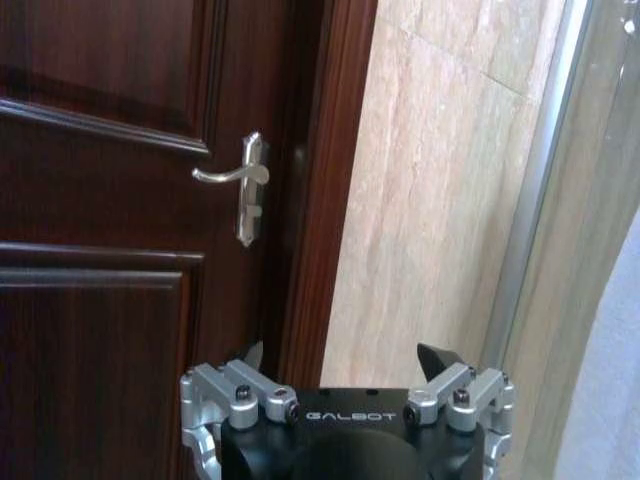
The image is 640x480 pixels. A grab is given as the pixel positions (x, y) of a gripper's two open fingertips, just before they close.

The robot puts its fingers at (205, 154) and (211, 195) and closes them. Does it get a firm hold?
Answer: Yes

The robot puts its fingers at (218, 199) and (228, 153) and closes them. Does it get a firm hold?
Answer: Yes

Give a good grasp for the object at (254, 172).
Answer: [[232, 160], [232, 188]]

